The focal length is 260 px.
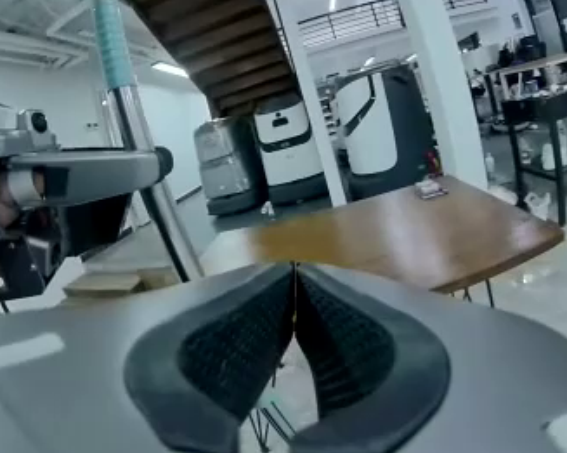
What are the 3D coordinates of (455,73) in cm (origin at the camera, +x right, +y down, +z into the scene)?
(106.4, -85.5, 121.4)

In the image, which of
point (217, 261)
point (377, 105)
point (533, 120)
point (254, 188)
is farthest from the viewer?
point (254, 188)

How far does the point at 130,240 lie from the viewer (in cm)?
311.3

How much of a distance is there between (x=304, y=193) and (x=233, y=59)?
1.868 m

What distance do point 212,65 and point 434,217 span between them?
291.6 centimetres

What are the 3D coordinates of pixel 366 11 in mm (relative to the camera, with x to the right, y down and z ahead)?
(2333, -5733, 5306)

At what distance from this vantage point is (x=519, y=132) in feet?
4.689

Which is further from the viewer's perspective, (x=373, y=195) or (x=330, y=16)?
(x=330, y=16)

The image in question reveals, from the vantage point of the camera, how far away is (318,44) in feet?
19.214

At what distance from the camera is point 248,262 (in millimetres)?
842

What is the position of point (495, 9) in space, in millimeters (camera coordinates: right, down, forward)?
(6013, -5441, 4226)

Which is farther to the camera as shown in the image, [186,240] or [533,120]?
[533,120]

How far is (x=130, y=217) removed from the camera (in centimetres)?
339.9

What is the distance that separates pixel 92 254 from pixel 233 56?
111.22 inches

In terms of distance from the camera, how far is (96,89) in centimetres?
274.8

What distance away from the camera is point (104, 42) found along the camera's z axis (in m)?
0.138

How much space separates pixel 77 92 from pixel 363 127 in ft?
10.931

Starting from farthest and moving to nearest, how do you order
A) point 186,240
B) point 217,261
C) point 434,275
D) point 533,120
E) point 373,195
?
point 373,195 → point 533,120 → point 217,261 → point 434,275 → point 186,240

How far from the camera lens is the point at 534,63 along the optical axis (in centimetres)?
171.5

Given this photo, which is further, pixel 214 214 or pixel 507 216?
pixel 214 214

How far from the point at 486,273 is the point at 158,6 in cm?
303.0

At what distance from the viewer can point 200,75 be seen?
2858 millimetres

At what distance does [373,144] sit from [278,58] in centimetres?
178.1
